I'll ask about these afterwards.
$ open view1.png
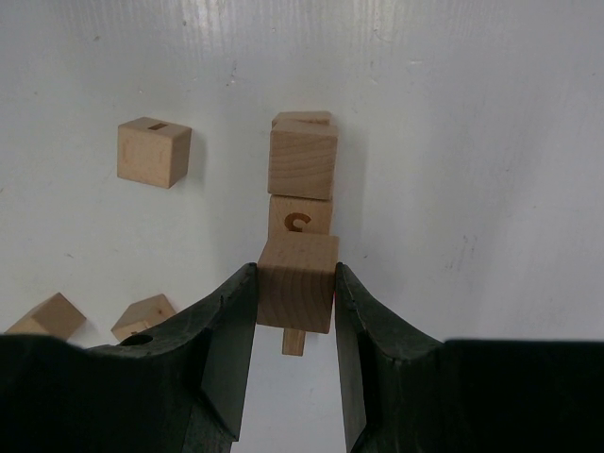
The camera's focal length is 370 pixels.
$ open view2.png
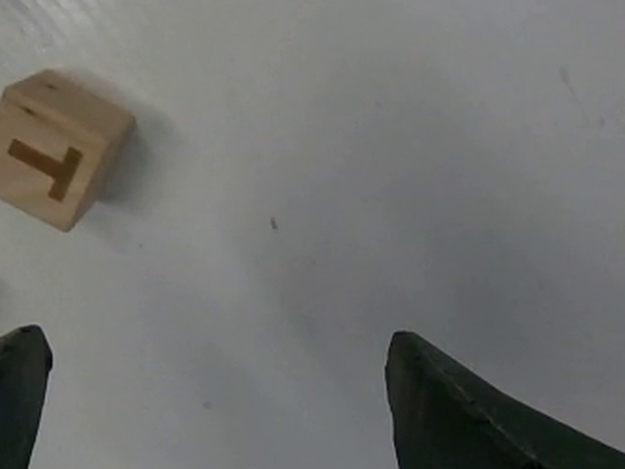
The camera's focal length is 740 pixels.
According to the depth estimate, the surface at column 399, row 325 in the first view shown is 8.6 centimeters from the camera.
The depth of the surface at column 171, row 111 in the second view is 21.0 centimeters.
